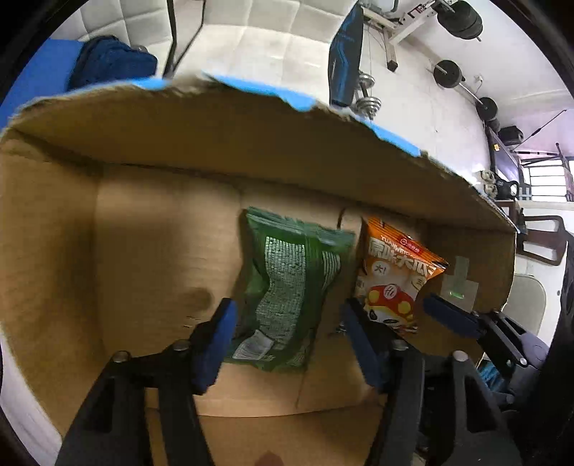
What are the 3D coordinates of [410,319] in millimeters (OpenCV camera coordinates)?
(96, 62, 151)

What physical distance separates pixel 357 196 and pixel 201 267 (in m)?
0.12

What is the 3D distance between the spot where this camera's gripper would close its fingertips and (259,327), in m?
0.03

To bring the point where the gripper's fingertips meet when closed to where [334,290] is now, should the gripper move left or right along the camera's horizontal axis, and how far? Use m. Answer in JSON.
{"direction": "right", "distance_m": 0.036}

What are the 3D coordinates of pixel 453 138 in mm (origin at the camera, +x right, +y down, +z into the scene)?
(1254, -798, 1208)

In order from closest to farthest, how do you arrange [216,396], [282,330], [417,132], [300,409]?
[282,330] < [216,396] < [300,409] < [417,132]

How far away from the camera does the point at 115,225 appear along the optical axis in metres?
0.13

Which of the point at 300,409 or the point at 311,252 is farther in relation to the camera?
the point at 300,409

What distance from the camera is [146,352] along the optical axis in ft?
0.47

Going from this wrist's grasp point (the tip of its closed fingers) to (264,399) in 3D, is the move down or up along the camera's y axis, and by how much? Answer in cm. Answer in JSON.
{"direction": "down", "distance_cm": 12.4}

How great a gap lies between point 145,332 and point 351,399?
23.8 cm

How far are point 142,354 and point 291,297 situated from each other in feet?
0.47

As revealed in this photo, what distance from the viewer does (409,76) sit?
3.449ft

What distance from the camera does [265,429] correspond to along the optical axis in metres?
0.16

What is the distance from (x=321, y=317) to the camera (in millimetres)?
178

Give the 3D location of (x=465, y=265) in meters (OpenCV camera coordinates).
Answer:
(0.162, 0.022, 0.155)

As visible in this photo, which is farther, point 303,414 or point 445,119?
point 445,119

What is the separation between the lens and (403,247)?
15.4 centimetres

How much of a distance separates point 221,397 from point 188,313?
0.318ft

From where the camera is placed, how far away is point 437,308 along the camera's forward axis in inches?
5.43

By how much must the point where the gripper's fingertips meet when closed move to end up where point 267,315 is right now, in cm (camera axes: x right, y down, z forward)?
(-1.5, 1.3, 0.9)

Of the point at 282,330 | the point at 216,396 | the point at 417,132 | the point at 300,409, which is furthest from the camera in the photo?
the point at 417,132

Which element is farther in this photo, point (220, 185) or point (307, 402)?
point (307, 402)

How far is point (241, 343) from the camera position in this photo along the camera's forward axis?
140 mm

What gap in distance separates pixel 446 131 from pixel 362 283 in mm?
1734

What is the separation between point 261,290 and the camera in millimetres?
139

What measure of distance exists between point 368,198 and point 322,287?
70 mm
